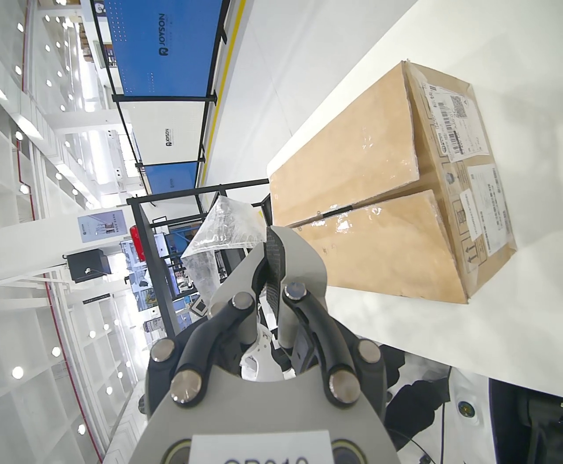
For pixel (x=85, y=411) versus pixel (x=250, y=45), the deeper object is pixel (x=85, y=411).
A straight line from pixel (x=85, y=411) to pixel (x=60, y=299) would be 204 centimetres long.
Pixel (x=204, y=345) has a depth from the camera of 7 centimetres.
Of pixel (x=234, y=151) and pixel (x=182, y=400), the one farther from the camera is pixel (x=234, y=151).
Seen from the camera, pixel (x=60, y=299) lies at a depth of 366 centimetres.
